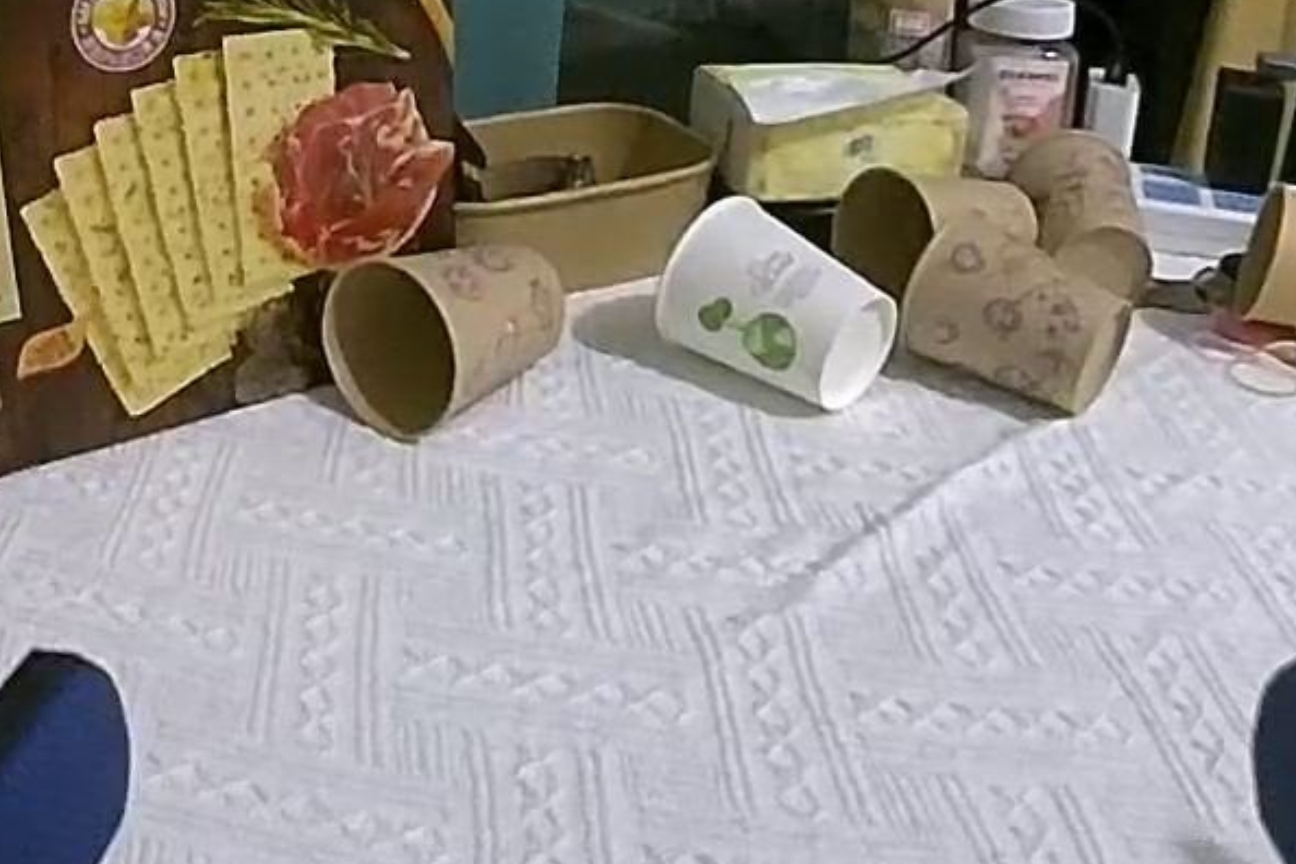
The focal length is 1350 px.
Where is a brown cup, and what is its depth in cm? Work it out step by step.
Position in the image: (441, 341)
Edges: (328, 361), (565, 324)
Apparent span = √((565 - 328)² + (361 - 324)²) = 240 px
True span ≈ 10.1 cm
Depth = focal length × true span / apparent span = 1350 × 10.1 / 240 = 56.8 cm
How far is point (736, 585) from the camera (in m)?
0.453
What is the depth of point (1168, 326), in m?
0.650
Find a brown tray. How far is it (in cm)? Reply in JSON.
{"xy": [592, 212], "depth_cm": 63.8}
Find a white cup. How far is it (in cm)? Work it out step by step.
Position in the image: (780, 308)
Edges: (675, 250), (873, 383)
Apparent span = √((873 - 675)² + (383 - 250)²) = 239 px
True span ≈ 10.1 cm
Depth = focal length × true span / apparent span = 1350 × 10.1 / 239 = 57.1 cm
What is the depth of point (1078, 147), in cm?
69.1
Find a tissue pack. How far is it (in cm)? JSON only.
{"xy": [834, 123], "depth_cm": 66.9}
